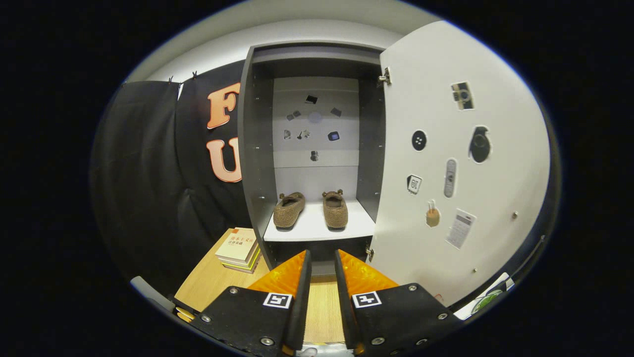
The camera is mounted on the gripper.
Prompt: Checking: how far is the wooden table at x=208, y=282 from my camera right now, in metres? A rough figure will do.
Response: Somewhere near 0.44 metres.

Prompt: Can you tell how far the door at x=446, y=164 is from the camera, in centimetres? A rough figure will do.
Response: Maybe 18 centimetres.

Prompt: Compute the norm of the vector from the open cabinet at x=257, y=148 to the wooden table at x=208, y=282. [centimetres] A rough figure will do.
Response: Approximately 68 centimetres.

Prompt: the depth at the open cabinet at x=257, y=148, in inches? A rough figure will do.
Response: It's about 17 inches away.

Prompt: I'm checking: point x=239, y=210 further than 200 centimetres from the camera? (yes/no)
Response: No

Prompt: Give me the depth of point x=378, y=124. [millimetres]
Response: It's 421 millimetres away.

